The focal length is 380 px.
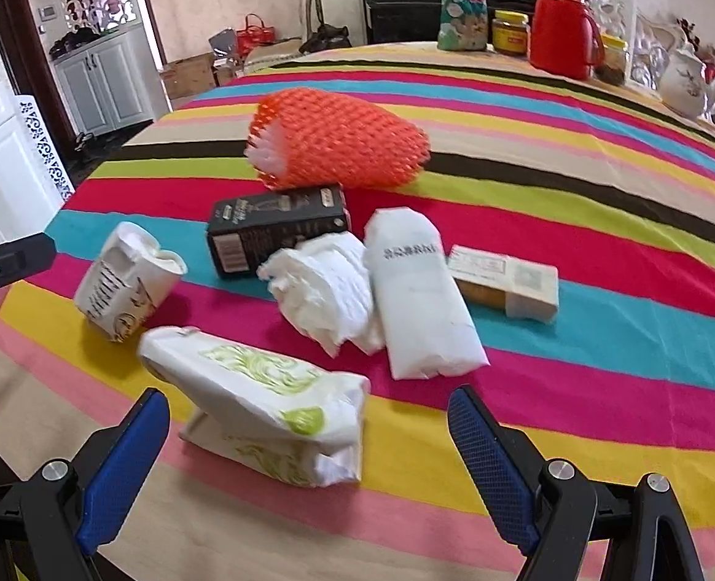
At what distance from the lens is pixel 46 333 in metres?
0.206

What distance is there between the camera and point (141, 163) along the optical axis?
1.274 ft

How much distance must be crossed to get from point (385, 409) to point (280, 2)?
13.697ft

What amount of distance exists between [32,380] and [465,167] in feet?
1.262

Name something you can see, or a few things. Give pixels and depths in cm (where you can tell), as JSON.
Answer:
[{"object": "black carton", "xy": [277, 228], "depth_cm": 21.0}, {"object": "orange foam net", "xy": [338, 145]}, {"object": "white wrapped packet", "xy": [421, 292], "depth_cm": 17.6}, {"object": "small cream box", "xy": [504, 283], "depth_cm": 19.8}, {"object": "round bench", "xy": [615, 231], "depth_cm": 25.3}]

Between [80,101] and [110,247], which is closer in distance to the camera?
[110,247]

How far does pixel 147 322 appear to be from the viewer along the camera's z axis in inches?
8.34

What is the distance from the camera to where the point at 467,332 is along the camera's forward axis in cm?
16.8

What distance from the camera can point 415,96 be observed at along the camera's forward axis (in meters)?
0.464

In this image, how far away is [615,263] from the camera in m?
0.228

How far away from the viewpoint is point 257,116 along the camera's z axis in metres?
0.235

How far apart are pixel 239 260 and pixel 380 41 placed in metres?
2.243

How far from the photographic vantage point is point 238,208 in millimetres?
222

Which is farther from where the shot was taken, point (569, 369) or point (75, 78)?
point (75, 78)

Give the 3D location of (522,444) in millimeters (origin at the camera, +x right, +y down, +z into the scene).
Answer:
(43, 39, 84)

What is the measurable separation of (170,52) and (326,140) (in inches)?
173.98

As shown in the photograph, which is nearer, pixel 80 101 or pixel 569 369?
pixel 569 369

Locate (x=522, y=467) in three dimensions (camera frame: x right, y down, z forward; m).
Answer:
(0.040, 0.041, 0.077)
